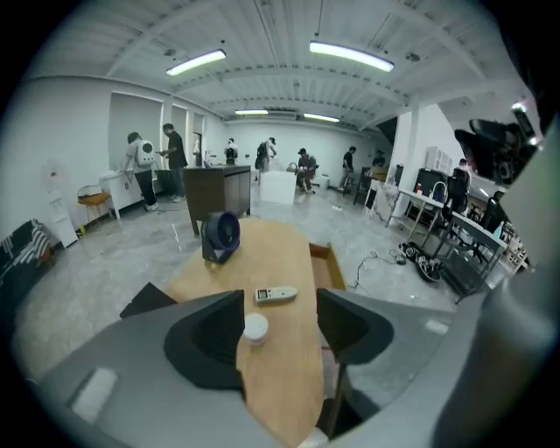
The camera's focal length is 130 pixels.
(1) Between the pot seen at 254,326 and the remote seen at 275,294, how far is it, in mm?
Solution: I get 138mm.
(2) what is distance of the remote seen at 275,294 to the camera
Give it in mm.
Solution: Roughly 363mm from the viewpoint.
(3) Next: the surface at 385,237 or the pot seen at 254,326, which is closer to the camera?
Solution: The pot seen at 254,326 sits closer.
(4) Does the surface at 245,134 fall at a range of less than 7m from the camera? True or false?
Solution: True.
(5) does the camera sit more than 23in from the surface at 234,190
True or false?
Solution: True.
